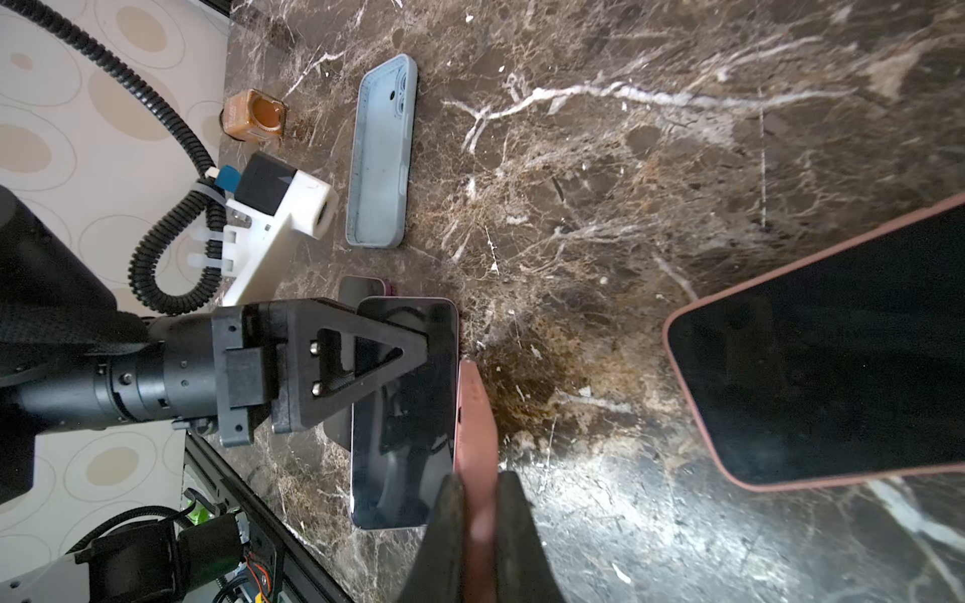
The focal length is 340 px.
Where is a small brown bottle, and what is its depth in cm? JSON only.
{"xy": [253, 118], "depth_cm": 40.8}
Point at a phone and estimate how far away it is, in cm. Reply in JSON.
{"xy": [403, 419], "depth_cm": 22.5}
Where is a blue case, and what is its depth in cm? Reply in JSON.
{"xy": [387, 89], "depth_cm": 30.4}
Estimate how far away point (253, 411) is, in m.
0.168
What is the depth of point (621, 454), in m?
0.175
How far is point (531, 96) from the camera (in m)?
0.217
